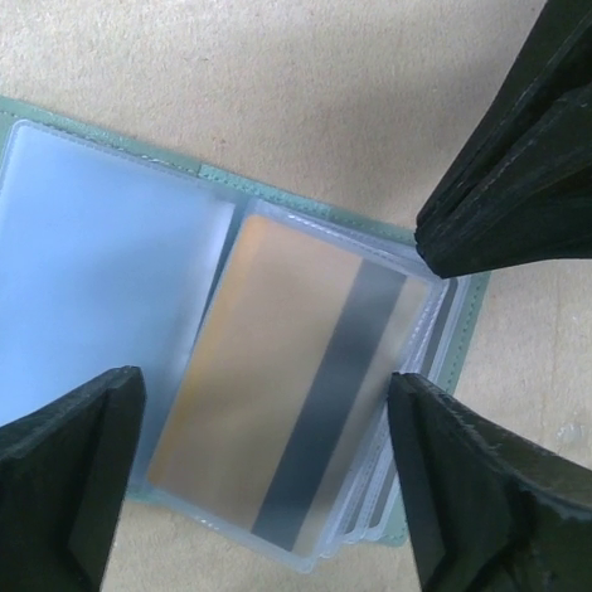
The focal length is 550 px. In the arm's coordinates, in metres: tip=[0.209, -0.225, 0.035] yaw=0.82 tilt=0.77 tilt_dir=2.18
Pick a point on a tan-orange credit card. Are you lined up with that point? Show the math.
Tan-orange credit card: at (313, 315)
Where the gripper would land if lowered vertically: (264, 382)
Gap right in the image ≈ 0.011 m
Gap up in the image ≈ 0.019 m
Image right, in the arm's axes = (cos(yaw), sin(yaw)) = (cos(0.82), sin(0.82)) = (0.682, 0.731)
Image up, in the arm's axes = (-sin(yaw), cos(yaw)) = (-0.731, 0.682)
Move = gap right × image right + gap up × image up = 0.011 × (0.682, 0.731) + 0.019 × (-0.731, 0.682) = (-0.006, 0.021) m
Target = tip + move = (0.209, -0.225) + (-0.006, 0.021) = (0.203, -0.204) m
Distance to move = √((-0.006)² + 0.021²) = 0.022 m
Lined up (within 0.02 m)? 0.022 ≥ 0.02, so no
